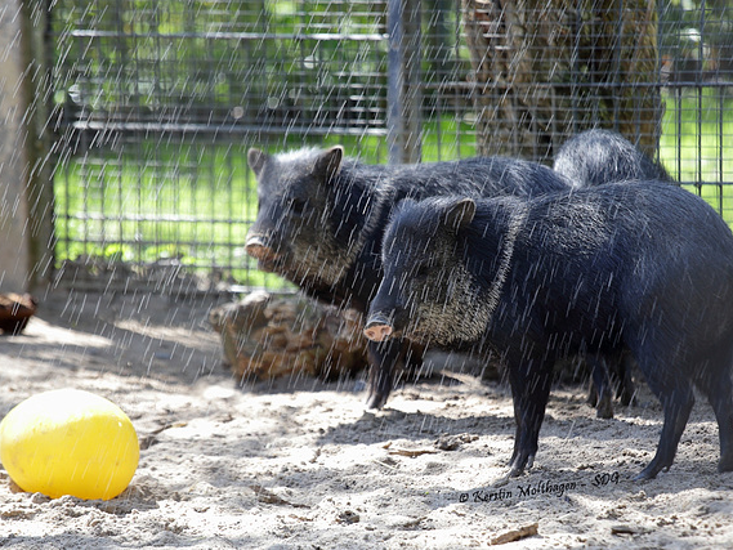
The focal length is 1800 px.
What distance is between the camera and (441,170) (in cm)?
991

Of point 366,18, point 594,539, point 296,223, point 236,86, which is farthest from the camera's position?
point 236,86

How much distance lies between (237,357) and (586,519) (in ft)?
17.6

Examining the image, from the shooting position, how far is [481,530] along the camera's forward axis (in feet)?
19.3

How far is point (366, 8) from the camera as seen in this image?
1446 cm

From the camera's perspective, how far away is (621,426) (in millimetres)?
8762

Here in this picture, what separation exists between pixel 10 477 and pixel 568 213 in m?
2.58

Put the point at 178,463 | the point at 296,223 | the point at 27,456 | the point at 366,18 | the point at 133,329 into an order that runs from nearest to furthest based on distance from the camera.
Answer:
1. the point at 27,456
2. the point at 178,463
3. the point at 296,223
4. the point at 133,329
5. the point at 366,18

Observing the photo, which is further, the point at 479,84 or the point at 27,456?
the point at 479,84

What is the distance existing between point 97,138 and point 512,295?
24.6 ft

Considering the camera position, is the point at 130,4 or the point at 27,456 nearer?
the point at 27,456

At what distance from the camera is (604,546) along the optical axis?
17.6 feet

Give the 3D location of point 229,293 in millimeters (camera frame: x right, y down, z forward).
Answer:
(-1059, 140, 13956)

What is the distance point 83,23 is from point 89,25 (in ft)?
0.42

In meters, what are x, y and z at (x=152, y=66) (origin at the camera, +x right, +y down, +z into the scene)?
(-1.70, -1.66, 14.32)

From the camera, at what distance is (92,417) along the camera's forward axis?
6.85 metres

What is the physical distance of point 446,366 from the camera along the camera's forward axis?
1166 centimetres

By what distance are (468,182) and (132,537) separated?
424 centimetres

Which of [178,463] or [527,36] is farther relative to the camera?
[527,36]

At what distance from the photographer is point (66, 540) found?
590cm

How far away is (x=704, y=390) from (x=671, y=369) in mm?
321

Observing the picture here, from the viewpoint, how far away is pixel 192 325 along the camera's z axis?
13372mm

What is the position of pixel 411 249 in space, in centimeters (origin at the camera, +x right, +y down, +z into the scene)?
(19, -11, 773)
